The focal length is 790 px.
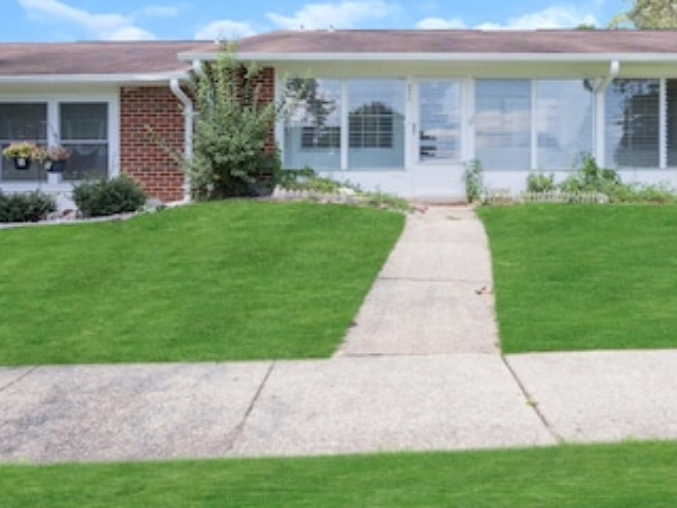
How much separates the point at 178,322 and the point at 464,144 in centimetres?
849

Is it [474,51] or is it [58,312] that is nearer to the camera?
[58,312]

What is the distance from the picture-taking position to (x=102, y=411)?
5.72 m

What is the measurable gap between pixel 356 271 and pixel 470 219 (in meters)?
3.89

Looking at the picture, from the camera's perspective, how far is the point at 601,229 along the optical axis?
11.6 metres

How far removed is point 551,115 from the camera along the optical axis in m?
15.0

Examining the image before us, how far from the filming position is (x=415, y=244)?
11218mm

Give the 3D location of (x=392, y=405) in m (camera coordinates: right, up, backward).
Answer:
(0.38, -1.03, -5.57)

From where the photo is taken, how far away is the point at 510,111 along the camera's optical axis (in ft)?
49.2

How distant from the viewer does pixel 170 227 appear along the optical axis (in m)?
12.3

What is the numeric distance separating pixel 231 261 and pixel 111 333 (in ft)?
9.00

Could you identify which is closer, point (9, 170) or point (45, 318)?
point (45, 318)

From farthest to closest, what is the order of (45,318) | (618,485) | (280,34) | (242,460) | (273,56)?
(280,34), (273,56), (45,318), (242,460), (618,485)

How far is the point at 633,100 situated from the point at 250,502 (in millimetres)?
13358

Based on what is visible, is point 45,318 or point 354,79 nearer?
point 45,318

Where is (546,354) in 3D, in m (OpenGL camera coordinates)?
(1.75, -0.83, -6.62)

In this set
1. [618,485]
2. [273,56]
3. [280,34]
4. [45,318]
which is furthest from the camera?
[280,34]

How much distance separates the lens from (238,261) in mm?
10413

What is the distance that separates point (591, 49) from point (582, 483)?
1261 centimetres

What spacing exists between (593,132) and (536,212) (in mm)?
3221

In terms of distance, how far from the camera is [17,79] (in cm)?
1486

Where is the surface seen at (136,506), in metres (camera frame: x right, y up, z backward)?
(-0.95, -1.19, -3.97)

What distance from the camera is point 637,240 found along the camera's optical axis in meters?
10.8
